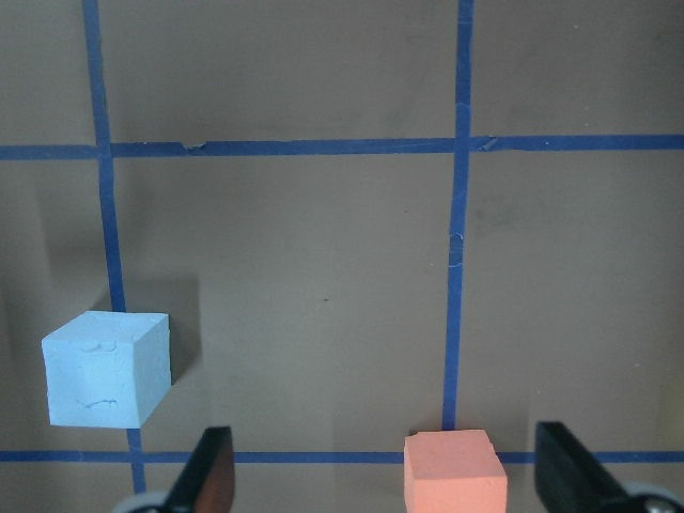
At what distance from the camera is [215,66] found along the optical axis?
0.327m

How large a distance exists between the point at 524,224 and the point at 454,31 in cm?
13.6

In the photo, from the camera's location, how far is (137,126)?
13.26 inches

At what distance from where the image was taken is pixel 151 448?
391 millimetres

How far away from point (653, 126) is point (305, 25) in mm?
239

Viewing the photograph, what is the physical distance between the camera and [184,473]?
4.68 inches

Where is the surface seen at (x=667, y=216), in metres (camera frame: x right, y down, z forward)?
(0.223, -0.028, 0.341)

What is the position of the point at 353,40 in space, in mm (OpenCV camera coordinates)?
(6, -140, 321)

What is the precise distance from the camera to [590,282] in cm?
35.3

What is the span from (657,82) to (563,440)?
0.954 feet

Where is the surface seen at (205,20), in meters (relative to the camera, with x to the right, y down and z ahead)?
(-0.090, -0.152, 0.321)

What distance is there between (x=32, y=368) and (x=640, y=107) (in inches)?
18.66

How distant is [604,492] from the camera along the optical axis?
10.9cm

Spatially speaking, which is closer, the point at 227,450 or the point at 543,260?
the point at 227,450

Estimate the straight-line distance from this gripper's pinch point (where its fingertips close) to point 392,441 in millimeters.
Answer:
242

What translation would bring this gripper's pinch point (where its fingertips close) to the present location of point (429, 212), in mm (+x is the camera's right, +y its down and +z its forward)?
(47, -88, 185)

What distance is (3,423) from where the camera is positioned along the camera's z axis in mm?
390

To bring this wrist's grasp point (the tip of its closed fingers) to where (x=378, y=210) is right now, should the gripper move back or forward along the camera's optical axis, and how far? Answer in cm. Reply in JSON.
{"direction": "forward", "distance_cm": 18.5}

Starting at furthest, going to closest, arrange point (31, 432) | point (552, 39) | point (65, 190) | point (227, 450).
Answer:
point (31, 432), point (65, 190), point (552, 39), point (227, 450)

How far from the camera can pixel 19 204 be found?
0.351 metres

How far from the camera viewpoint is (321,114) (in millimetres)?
332

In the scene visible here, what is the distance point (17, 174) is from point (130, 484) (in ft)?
0.830

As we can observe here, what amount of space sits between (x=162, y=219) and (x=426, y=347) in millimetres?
211

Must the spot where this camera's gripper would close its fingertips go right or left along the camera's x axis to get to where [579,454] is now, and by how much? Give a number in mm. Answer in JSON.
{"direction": "right", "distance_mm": 46}

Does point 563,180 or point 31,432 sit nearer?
point 563,180

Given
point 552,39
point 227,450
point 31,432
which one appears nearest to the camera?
point 227,450
